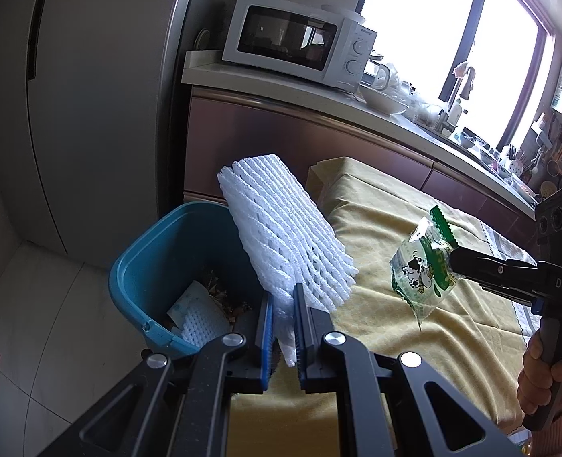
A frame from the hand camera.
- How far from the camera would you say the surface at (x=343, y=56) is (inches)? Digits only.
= 23.5
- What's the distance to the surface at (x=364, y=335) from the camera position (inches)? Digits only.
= 7.2
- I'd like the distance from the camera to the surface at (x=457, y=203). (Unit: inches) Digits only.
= 28.3
